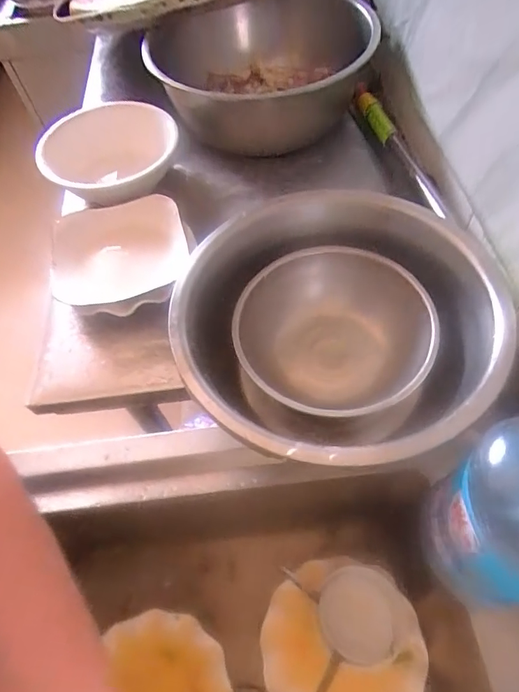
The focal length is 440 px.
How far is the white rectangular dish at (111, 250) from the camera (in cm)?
67.0
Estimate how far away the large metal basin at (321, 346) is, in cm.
50.3
